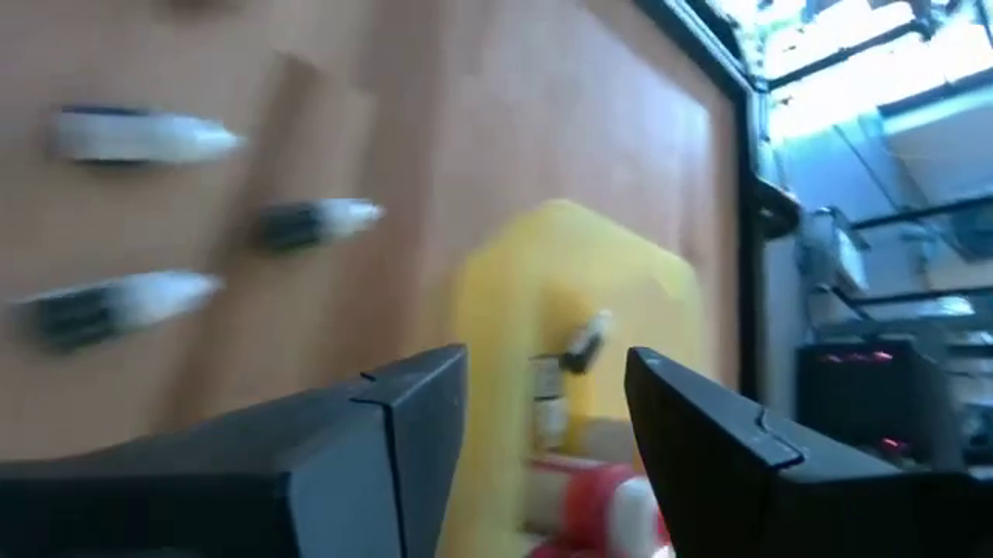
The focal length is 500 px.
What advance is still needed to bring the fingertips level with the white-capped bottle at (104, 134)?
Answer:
6.6 cm
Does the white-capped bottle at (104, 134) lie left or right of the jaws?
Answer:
left
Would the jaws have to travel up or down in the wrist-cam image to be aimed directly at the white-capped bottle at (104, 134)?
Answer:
up
